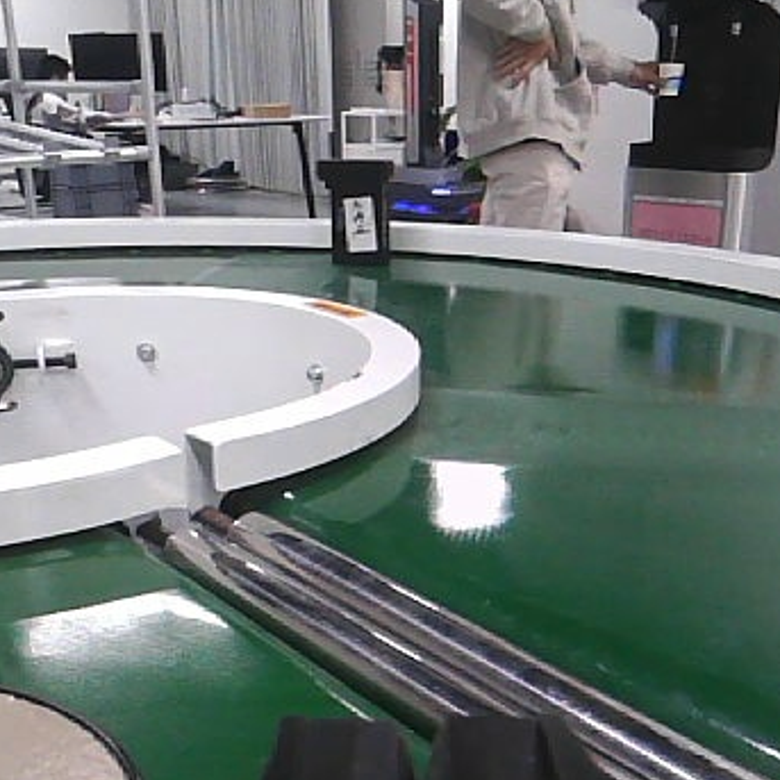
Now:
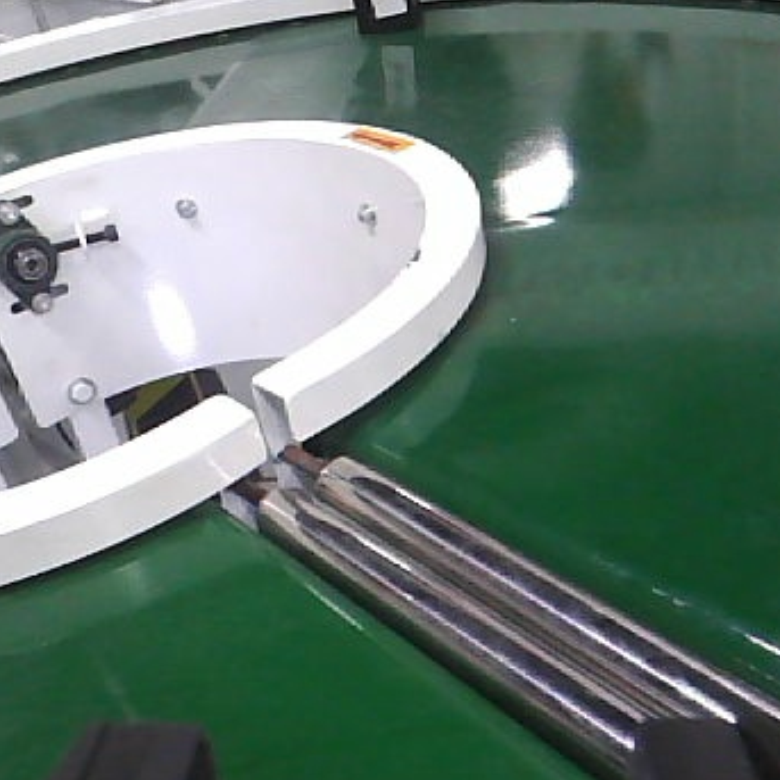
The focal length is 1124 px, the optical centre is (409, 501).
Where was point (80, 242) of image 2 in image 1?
[39, 363]
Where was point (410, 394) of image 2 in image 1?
[331, 481]
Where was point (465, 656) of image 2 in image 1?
[347, 658]
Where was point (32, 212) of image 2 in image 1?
[0, 328]
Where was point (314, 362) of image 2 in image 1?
[248, 425]
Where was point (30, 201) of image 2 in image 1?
[0, 317]
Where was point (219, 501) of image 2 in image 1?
[127, 533]
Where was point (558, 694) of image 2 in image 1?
[433, 693]
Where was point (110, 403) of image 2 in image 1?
hidden
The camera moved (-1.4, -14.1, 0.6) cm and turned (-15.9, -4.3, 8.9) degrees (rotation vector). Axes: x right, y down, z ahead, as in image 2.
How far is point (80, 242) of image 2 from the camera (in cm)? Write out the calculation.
Match in image 1: (39, 363)
Lens distortion: small
With the camera's turn undone = (39, 363) rotated by (15.9, 4.3, -8.9) degrees = (66, 92)
Disparity in y = 92 - 242 = -150 px
Pixels from centre = 92 - 501 = -409 px
Depth = (focal length * move down - pixels from centre * move ahead) / disparity = (1124 * (-14.1) - (-409) * 0.6) / (-150) = (-15848.4 - (-245.4)) / (-150) = -15603 / (-150) = 104.0 cm
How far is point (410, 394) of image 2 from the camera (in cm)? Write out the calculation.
Match in image 1: (331, 481)
Lens distortion: small
With the camera's turn undone = (331, 481) rotated by (15.9, 4.3, -8.9) degrees = (387, 167)
Disparity in y = 167 - 394 = -227 px
Pixels from centre = 167 - 501 = -334 px
Depth = (focal length * move down - pixels from centre * move ahead) / disparity = (1124 * (-14.1) - (-334) * 0.6) / (-227) = (-15848.4 - (-200.4)) / (-227) = -15648 / (-227) = 68.9 cm
